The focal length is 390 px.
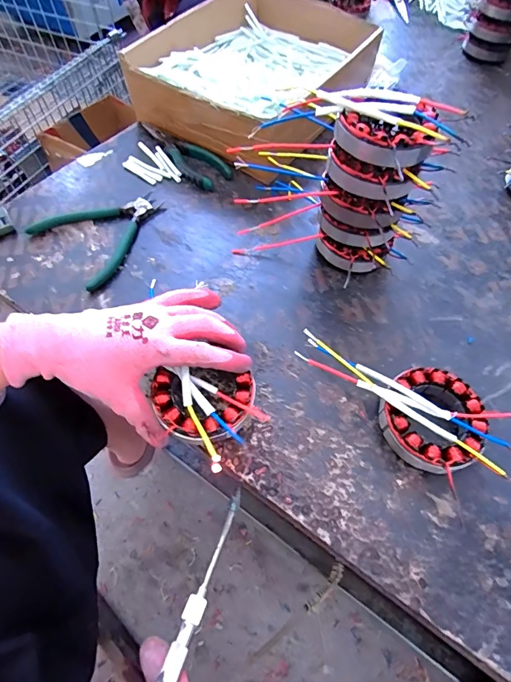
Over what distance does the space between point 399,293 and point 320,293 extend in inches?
3.49

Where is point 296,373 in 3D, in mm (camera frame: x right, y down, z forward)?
(40, 31, 382)

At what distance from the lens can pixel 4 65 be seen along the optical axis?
1.393 metres

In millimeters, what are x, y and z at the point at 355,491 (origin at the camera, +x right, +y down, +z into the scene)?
(83, 123, 328)

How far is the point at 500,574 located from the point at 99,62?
1.339m

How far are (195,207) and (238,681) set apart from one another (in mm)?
781

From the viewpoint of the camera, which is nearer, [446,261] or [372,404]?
[372,404]

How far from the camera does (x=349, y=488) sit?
12.96 inches

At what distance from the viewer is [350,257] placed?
1.363 ft

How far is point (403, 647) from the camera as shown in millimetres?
724

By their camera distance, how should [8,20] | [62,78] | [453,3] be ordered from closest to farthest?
[453,3] → [62,78] → [8,20]

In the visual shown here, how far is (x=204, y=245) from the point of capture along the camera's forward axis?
456mm

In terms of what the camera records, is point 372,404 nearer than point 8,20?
Yes

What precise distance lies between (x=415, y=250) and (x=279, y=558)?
64.8cm

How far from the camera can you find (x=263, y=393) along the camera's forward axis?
36.7 centimetres

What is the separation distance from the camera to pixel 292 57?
0.595 m

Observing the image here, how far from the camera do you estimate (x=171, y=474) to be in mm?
855

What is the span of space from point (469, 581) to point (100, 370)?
319 mm

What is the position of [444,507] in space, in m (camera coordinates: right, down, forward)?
(0.155, 0.135, 0.322)

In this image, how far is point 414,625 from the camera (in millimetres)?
618

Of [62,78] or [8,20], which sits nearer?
[62,78]

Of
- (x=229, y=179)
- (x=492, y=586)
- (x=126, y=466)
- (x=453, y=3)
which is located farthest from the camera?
(x=453, y=3)

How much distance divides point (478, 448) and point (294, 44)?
0.661 m
